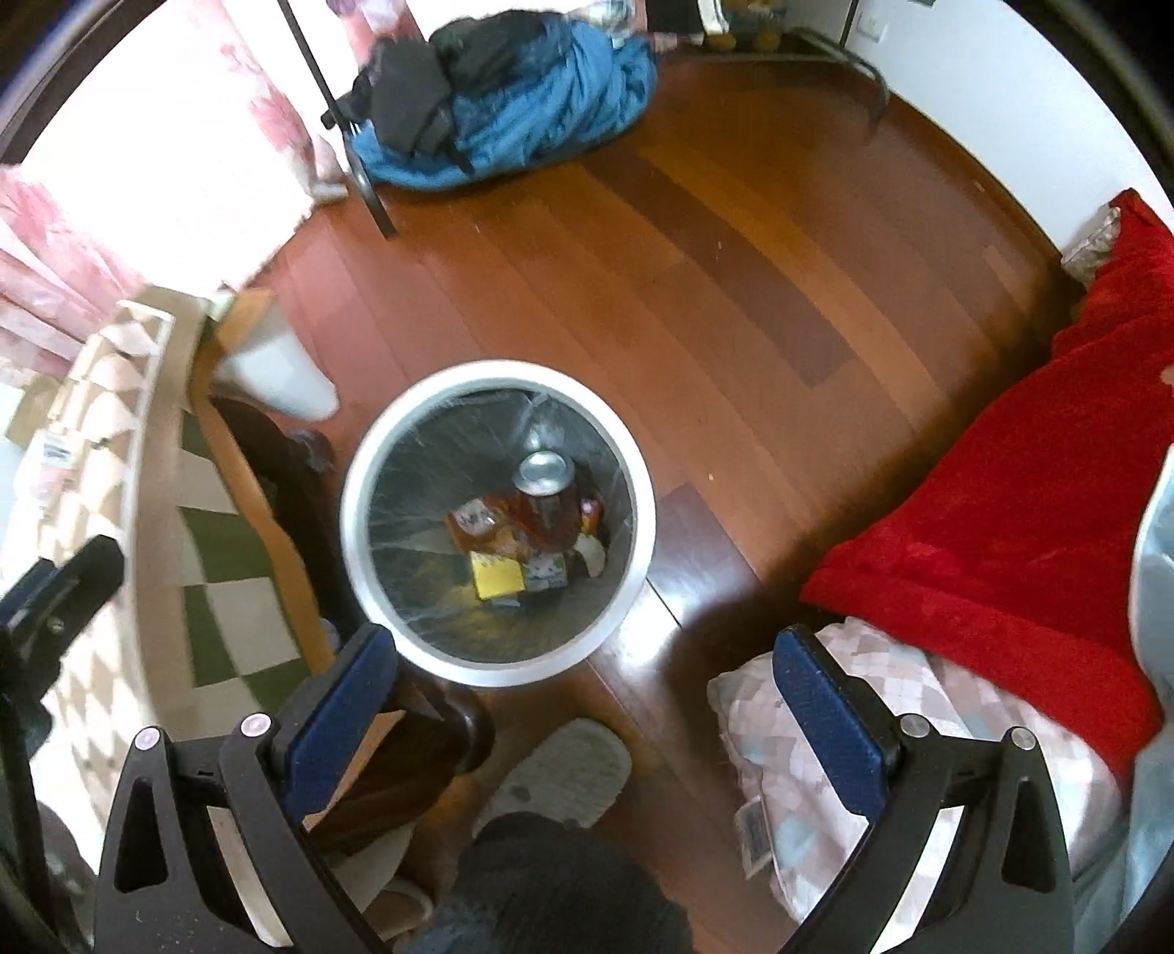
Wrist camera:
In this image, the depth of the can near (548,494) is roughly 17.4 in.
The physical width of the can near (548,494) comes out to 2.5 in.
